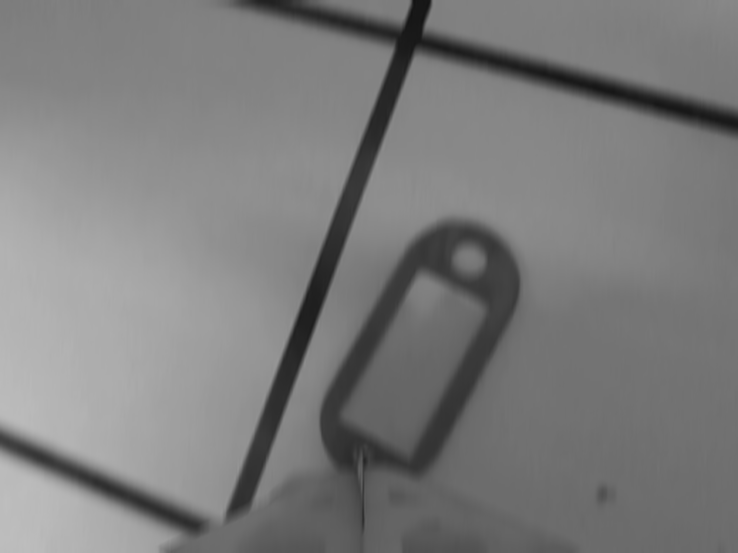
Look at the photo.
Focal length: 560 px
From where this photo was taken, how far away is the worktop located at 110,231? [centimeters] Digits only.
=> 11.0
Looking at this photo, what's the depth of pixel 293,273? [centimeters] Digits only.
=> 10.5
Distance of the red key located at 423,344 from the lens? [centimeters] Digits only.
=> 10.0
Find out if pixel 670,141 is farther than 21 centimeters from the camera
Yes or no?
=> No
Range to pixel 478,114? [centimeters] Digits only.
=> 10.6
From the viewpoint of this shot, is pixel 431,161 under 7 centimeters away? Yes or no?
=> No
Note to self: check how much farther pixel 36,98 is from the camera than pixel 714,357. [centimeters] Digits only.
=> 2.2
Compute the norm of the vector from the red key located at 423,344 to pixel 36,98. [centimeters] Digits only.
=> 9.6
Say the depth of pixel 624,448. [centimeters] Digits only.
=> 9.4
